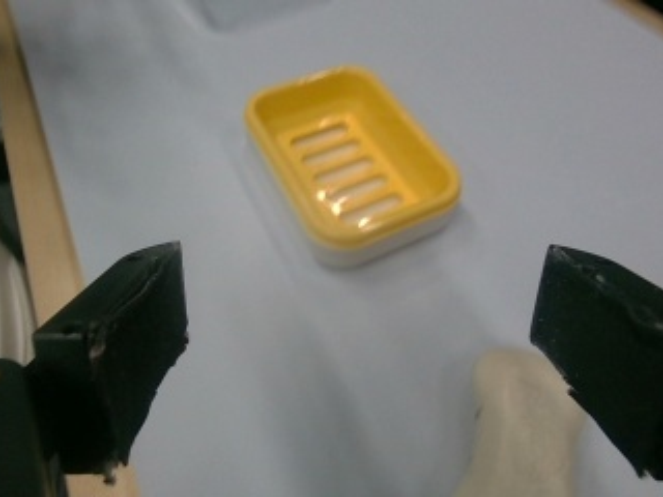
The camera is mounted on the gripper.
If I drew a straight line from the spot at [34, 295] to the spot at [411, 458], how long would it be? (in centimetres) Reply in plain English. A string stretched from the spot at [34, 295] to the spot at [411, 458] would measure 21.9 cm.
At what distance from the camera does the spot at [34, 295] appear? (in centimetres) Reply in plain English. The spot at [34, 295] is at a depth of 24.6 cm.
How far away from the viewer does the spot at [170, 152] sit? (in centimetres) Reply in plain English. The range from the camera to the spot at [170, 152] is 30.6 cm.
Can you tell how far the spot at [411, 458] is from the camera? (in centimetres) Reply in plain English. The distance between the lens and the spot at [411, 458] is 21.1 cm.
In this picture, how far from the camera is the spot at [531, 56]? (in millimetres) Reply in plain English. The spot at [531, 56] appears at a camera distance of 384 mm.
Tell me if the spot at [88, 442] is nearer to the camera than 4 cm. No
